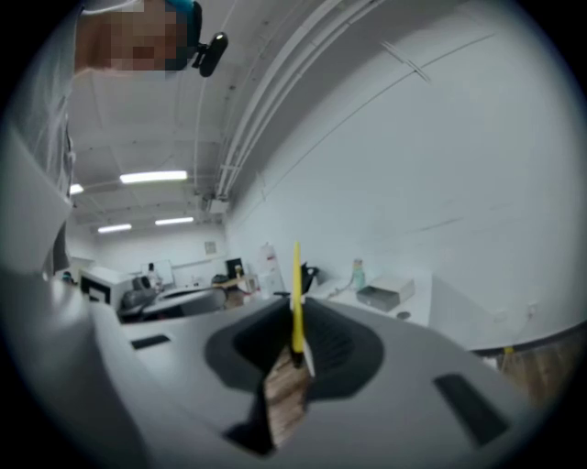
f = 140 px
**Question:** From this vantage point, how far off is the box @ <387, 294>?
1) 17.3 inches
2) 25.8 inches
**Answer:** 2

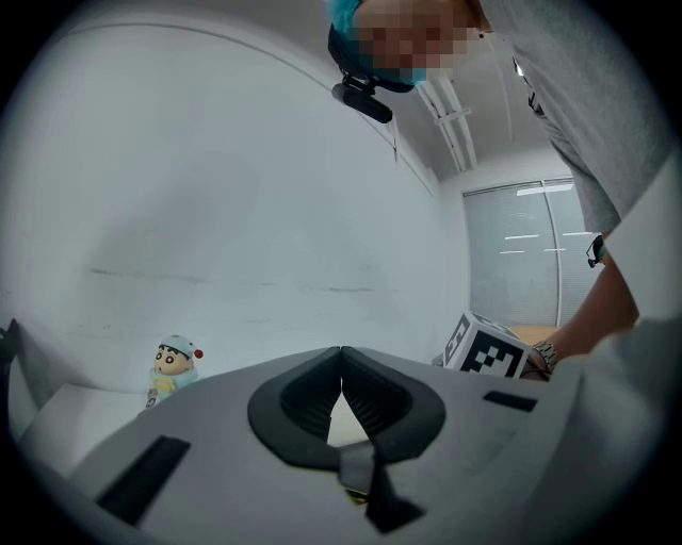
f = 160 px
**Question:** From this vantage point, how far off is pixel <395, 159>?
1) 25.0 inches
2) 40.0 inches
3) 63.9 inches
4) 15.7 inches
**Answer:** 2

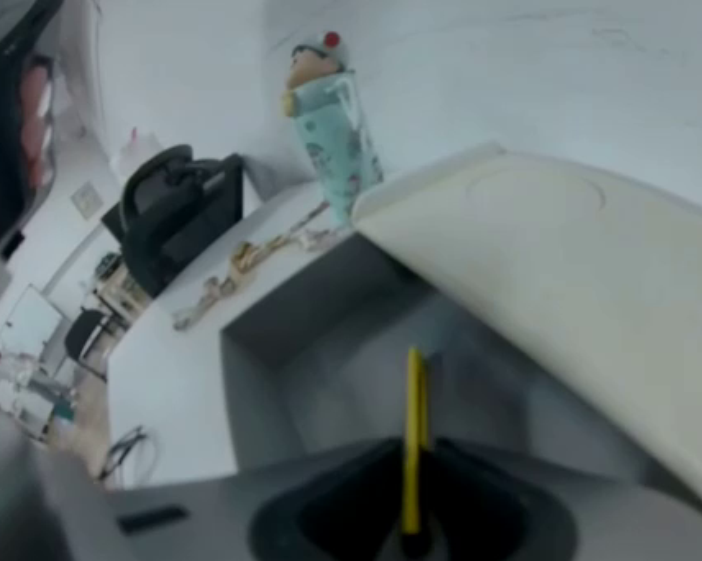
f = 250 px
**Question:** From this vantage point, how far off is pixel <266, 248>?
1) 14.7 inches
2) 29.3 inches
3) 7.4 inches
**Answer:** 1

